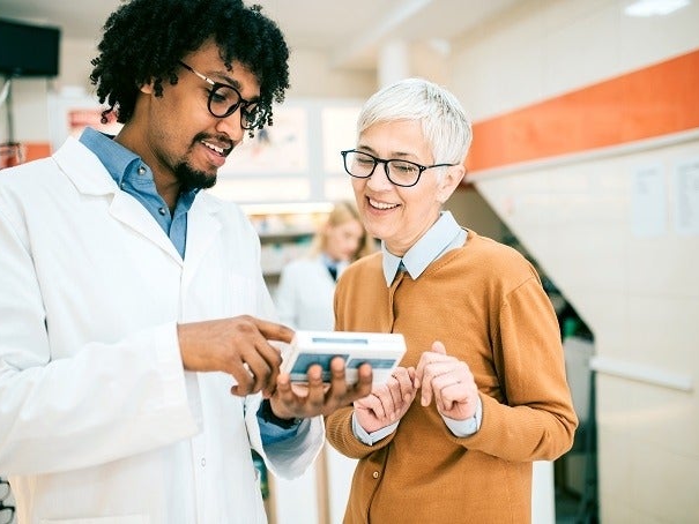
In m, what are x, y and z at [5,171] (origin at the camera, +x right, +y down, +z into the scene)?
(-0.67, -0.18, 1.22)

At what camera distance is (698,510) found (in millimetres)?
3110

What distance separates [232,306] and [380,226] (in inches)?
15.0

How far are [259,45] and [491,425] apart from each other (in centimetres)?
97

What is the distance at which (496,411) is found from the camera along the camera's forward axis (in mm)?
1218

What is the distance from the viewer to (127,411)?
1016 mm

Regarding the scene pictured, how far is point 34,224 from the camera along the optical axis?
1152mm

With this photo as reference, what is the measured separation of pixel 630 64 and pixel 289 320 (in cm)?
265

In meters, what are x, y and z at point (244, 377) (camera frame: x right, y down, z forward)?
(-0.17, 0.18, 0.97)

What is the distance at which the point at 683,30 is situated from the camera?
3.05 metres

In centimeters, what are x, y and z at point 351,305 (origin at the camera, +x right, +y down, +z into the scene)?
(1, 11, 155)

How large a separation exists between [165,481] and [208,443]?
0.35ft

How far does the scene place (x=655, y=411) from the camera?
3340 mm

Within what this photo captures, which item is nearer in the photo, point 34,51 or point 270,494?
point 270,494

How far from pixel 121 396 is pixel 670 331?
3038mm

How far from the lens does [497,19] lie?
4647 mm

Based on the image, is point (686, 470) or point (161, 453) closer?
point (161, 453)

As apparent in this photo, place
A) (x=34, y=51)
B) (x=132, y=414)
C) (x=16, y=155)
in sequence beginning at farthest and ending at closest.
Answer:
(x=34, y=51), (x=16, y=155), (x=132, y=414)

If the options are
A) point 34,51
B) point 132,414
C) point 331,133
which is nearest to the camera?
point 132,414

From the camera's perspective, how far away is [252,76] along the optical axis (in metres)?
1.41

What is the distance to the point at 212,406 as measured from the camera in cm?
129

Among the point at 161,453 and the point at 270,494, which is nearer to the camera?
the point at 161,453

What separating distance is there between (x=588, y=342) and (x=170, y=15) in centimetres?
356
